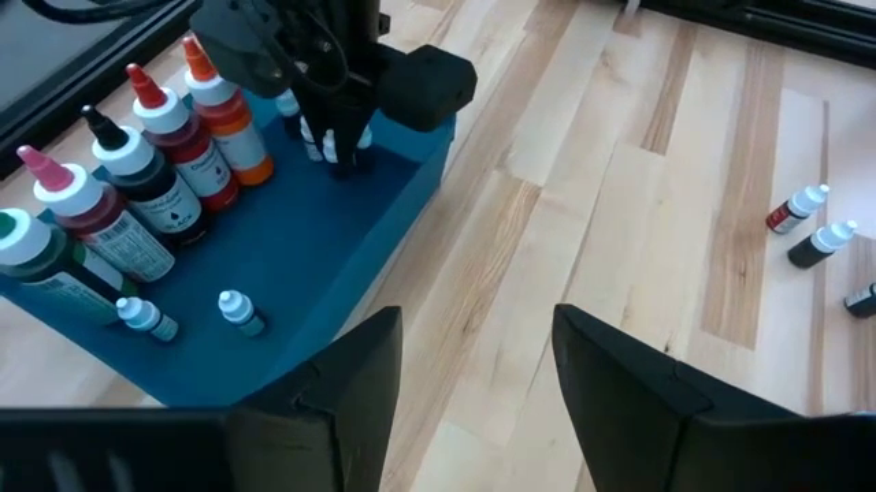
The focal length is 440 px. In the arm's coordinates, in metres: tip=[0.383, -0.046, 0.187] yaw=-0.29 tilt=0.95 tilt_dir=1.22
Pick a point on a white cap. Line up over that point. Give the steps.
White cap: pixel (25, 241)
Where the gripper would land: (437, 459)
Gap right in the image ≈ -0.217 m
Gap up in the image ≈ 0.085 m
Image right, in the arm's axes = (cos(yaw), sin(yaw)) = (cos(-0.29), sin(-0.29)) = (0.958, -0.286)
Image up, in the arm's axes = (-sin(yaw), cos(yaw)) = (0.286, 0.958)
Move = gap right · image right + gap up · image up = -0.217 · (0.958, -0.286) + 0.085 · (0.286, 0.958) = (-0.184, 0.143) m
Target = tip + move = (0.383, -0.046) + (-0.184, 0.143) = (0.199, 0.097) m
Length of the move = √((-0.184)² + 0.143²) = 0.233 m
Lined up to begin with (within 0.02 m)? 0.233 ≥ 0.02, so no
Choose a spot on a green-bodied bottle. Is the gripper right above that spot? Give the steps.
Green-bodied bottle: pixel (47, 260)
Where the gripper would land: (437, 459)
Gap right in the image ≈ -0.212 m
Gap up in the image ≈ 0.082 m
Image right, in the arm's axes = (cos(yaw), sin(yaw)) = (cos(-0.29), sin(-0.29)) = (0.958, -0.286)
Image up, in the arm's axes = (-sin(yaw), cos(yaw)) = (0.286, 0.958)
Move = gap right · image right + gap up · image up = -0.212 · (0.958, -0.286) + 0.082 · (0.286, 0.958) = (-0.180, 0.139) m
Target = tip + move = (0.383, -0.046) + (-0.180, 0.139) = (0.203, 0.093) m
Length of the move = √((-0.180)² + 0.139²) = 0.227 m
Lined up (within 0.02 m)? 0.227 ≥ 0.02, so no
